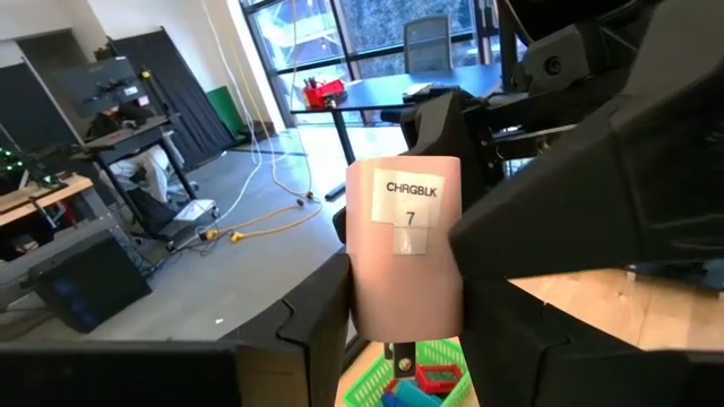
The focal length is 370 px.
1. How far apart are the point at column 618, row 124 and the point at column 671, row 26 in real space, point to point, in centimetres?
About 3.0 cm.
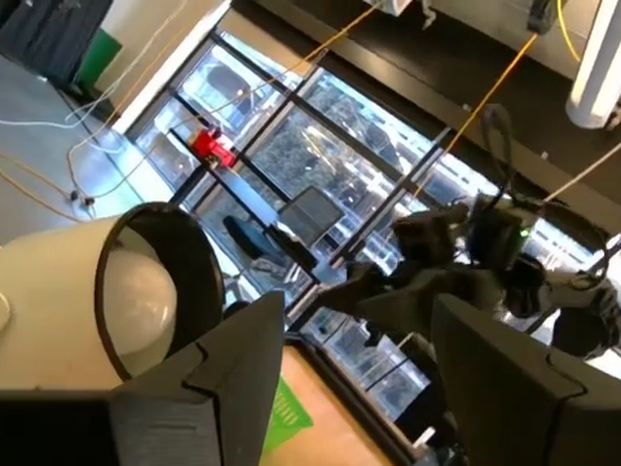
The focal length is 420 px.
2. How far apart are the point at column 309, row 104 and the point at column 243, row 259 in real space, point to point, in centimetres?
About 183.2 cm.
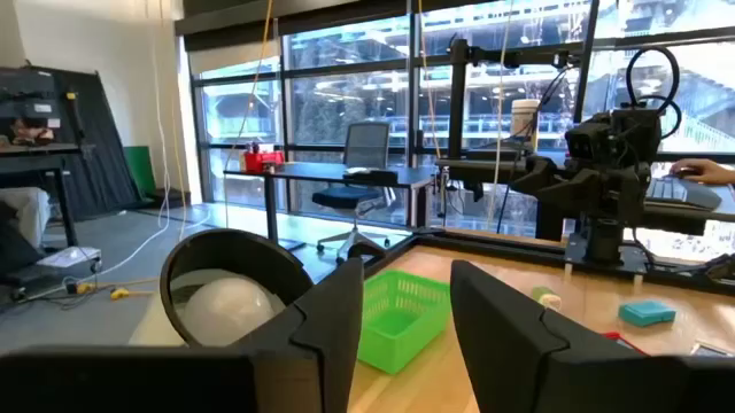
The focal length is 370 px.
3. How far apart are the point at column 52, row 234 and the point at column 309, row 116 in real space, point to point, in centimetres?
About 264.1 cm.
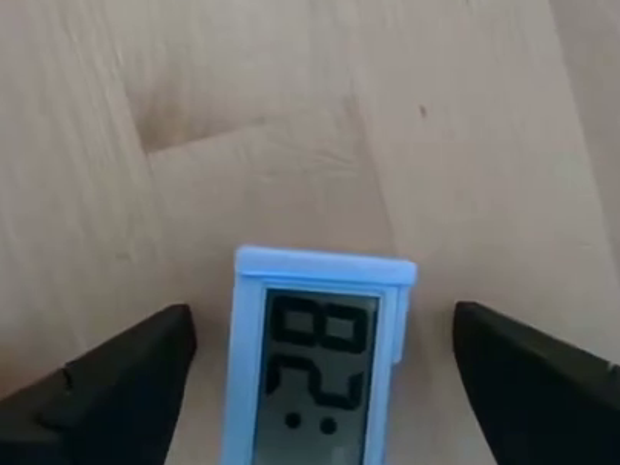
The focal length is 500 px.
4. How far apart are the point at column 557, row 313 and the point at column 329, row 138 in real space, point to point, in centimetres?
About 6.2 cm.
